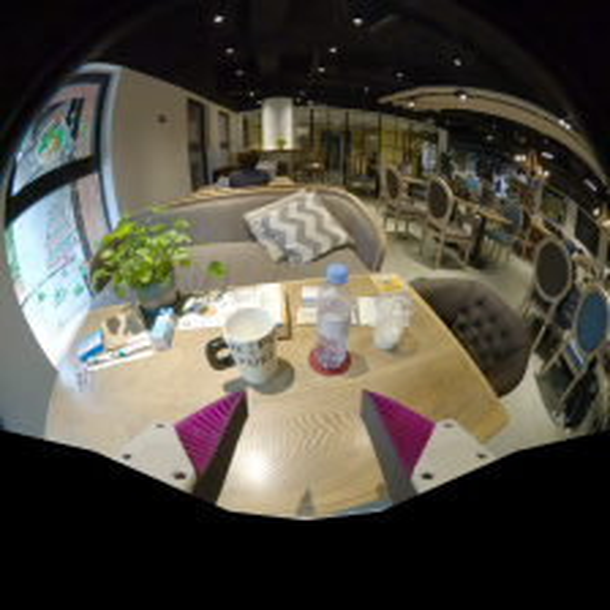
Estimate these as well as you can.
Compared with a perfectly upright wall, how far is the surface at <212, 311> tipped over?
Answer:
90 degrees.
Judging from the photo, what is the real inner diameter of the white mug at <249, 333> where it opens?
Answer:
8.3 centimetres.
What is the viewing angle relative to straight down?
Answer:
52 degrees.
